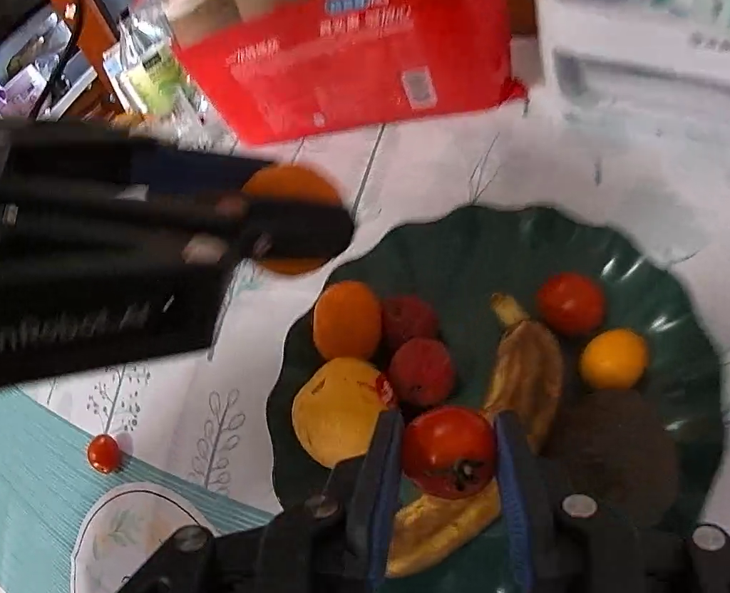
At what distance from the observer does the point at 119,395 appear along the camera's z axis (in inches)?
12.71

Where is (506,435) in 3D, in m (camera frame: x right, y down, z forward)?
(0.035, 0.035, 0.101)

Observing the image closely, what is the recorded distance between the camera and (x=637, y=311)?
199 mm

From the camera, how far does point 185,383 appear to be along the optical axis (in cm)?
30.2

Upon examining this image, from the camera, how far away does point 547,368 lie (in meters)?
0.182

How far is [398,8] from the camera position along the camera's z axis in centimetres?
26.5

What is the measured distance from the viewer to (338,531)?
0.077 m

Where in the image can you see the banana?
[521,382]

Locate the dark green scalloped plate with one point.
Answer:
(674,275)

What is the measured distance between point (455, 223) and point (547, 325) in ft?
0.282

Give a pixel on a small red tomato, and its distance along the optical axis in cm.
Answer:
(450, 450), 10.3 cm

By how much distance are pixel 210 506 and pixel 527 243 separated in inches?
10.21

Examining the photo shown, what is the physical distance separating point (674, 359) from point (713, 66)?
0.206 meters

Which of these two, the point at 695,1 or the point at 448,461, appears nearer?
the point at 448,461

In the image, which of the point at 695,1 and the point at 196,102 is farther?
the point at 196,102

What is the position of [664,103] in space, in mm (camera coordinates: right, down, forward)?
(230, -160, 262)

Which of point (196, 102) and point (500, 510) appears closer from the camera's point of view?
point (500, 510)

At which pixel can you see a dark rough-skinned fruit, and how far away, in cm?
[614,453], 13.9 cm

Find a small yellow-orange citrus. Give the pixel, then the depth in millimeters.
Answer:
(614,357), 180 millimeters

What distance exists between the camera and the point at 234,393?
0.282 m

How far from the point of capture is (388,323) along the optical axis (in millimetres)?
232

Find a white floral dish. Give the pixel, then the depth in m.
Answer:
[111,539], 0.256 m

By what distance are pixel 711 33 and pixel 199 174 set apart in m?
0.303
